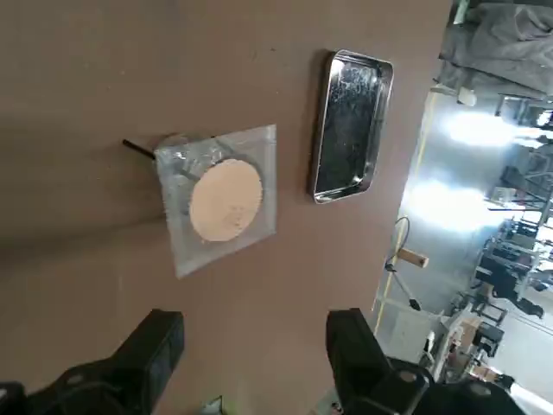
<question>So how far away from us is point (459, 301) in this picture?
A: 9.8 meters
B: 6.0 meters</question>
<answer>B</answer>
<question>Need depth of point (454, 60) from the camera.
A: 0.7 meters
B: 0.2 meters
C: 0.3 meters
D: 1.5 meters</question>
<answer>D</answer>
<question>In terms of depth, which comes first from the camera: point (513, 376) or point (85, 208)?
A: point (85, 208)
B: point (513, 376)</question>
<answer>A</answer>
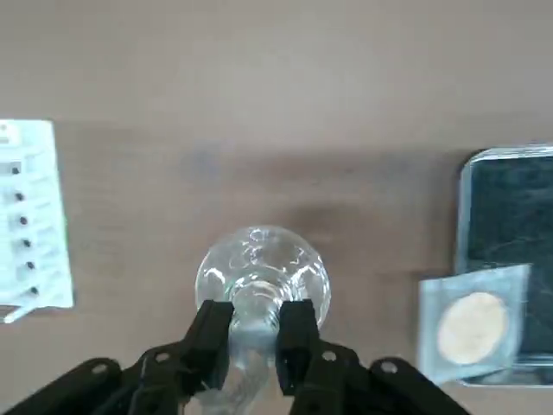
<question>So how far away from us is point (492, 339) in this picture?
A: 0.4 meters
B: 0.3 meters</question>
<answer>A</answer>
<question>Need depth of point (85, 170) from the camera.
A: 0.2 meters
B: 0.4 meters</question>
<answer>B</answer>
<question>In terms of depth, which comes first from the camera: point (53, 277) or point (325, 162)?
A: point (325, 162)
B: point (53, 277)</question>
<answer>A</answer>
